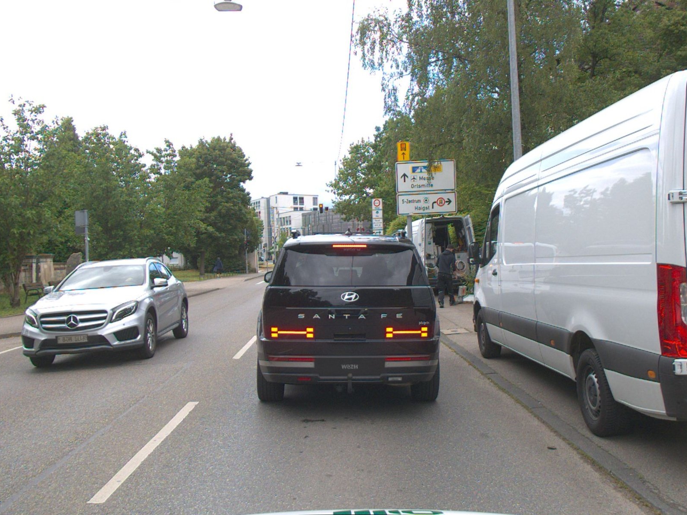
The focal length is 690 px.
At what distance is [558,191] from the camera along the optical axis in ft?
21.9

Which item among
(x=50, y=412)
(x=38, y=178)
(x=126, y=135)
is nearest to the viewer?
(x=50, y=412)

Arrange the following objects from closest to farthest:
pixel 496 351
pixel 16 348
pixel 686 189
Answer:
pixel 686 189 → pixel 496 351 → pixel 16 348

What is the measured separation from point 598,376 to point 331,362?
236cm

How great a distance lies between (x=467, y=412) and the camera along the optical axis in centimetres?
682

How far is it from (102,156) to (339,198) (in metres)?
37.9

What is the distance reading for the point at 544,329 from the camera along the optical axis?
23.6ft

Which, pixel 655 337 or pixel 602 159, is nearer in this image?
pixel 655 337

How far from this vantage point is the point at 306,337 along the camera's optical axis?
21.2 feet

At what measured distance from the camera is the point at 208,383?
8334 millimetres

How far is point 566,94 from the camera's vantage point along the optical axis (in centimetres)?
1867

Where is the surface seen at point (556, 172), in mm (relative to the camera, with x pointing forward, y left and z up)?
(6739, -2079, 793)

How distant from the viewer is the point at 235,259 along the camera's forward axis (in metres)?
72.7

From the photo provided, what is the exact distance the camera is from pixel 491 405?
23.3ft

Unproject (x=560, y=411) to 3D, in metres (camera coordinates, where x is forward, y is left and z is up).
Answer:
(6.60, -2.07, -1.41)

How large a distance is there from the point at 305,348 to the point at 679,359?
3224 millimetres

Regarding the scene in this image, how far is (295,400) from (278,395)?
0.76 metres

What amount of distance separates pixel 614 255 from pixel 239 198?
5544 centimetres

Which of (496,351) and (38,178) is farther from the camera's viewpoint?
(38,178)

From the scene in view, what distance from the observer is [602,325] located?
553 centimetres

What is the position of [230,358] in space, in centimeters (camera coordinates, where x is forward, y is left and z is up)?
(1032, 168, -143)

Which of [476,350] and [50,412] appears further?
[476,350]

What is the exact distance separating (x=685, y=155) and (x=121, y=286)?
9.44 m
